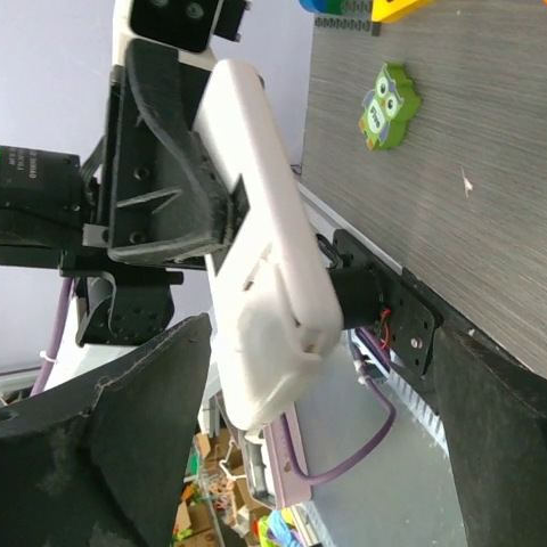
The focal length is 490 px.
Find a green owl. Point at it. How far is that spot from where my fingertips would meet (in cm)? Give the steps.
Where the fingertips would meet: at (319, 331), depth ≈ 14.9 cm
Green owl: at (392, 101), depth ≈ 42.3 cm
Forward = object depth − fingertip depth = 42.3 − 14.9 = 27.4 cm
Right of the fingertips ≈ 5.7 cm
Down from the fingertips ≈ -16.6 cm
Straight-line distance = √(forward² + right² + down²) = √(27.4² + 5.7² + (-16.6)²) = 32.5 cm
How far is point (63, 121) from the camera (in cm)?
58.8
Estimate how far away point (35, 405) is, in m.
0.08
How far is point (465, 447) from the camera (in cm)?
11.4
